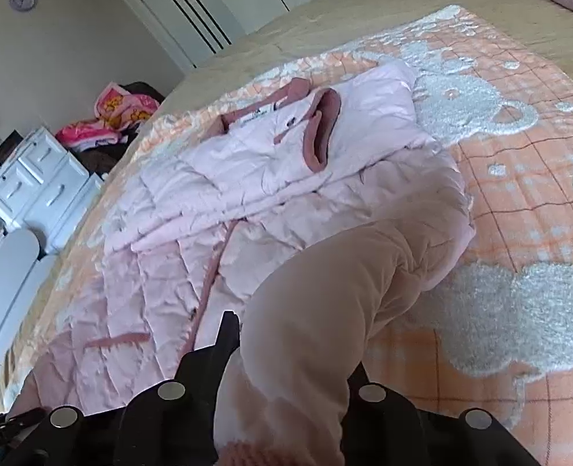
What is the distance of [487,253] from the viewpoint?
0.24 m

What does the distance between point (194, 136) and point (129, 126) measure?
4.947ft

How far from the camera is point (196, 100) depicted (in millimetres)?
1111

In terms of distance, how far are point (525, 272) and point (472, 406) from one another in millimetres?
101

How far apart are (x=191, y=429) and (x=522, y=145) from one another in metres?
0.36

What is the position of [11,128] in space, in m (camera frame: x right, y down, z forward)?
(-1.651, -0.644, 1.603)

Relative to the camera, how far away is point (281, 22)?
4.681ft

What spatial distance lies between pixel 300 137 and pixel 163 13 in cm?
342.7

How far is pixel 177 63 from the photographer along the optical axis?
328.6 cm

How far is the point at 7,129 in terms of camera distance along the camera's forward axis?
157.2 cm

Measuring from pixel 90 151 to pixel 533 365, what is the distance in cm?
207.3

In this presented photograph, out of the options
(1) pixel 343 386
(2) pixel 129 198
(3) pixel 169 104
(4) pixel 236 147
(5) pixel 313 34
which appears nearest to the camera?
(1) pixel 343 386

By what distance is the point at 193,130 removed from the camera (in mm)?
873

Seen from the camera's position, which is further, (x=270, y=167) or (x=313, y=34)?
(x=313, y=34)

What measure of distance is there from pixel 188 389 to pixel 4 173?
71.01 inches

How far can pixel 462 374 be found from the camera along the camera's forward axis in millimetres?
194

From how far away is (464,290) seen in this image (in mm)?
233

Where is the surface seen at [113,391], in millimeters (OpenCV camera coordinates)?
(-182, 168, 317)

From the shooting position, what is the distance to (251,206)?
0.41 m

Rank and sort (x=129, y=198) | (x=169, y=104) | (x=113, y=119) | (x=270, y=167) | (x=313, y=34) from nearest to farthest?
(x=270, y=167), (x=129, y=198), (x=313, y=34), (x=169, y=104), (x=113, y=119)

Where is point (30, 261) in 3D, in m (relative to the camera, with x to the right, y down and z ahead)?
(-1.138, 0.124, 1.279)

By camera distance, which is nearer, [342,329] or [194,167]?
[342,329]

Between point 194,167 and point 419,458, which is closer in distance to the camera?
point 419,458
